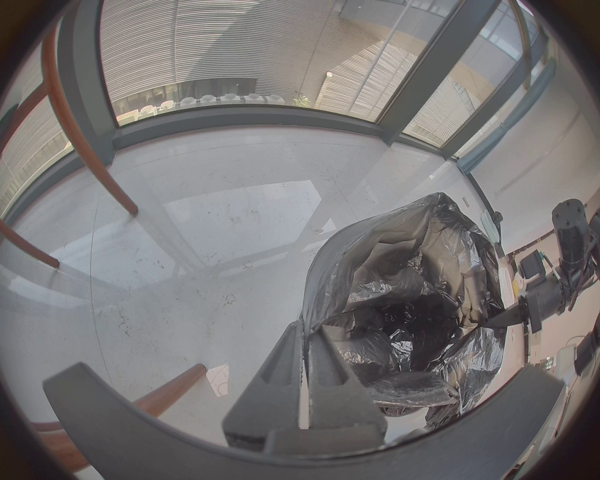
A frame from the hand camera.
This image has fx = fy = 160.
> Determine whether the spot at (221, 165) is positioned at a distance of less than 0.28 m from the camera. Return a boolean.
false
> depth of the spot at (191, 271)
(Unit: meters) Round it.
0.32 m
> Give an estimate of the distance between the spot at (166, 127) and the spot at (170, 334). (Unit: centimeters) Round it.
67 cm
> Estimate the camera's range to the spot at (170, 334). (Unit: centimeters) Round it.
25 cm
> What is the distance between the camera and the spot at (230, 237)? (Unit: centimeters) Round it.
38 cm
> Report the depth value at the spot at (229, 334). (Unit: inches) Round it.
12 in
